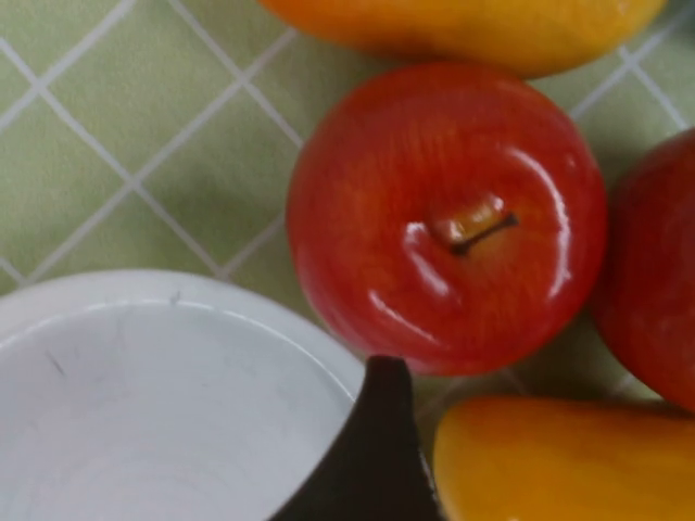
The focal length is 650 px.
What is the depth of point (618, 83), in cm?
21.3
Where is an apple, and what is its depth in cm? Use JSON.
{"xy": [447, 195], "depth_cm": 15.8}
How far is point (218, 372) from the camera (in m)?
0.22
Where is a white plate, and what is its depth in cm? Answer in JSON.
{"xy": [167, 396], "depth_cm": 21.7}
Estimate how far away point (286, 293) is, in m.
0.22
